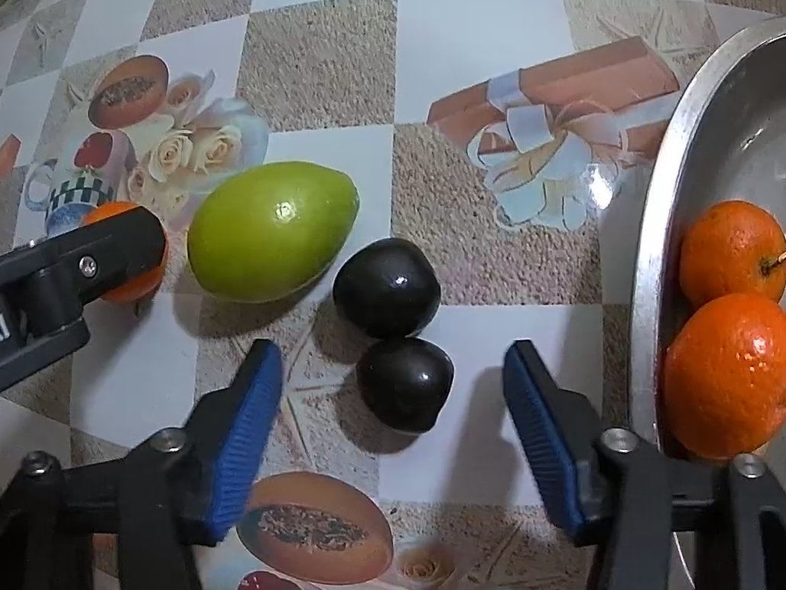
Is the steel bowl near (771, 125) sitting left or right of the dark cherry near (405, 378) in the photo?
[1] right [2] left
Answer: [1]
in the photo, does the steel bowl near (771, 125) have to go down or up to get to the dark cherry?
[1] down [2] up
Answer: [1]
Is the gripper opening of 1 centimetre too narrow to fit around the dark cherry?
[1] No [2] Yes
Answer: [2]
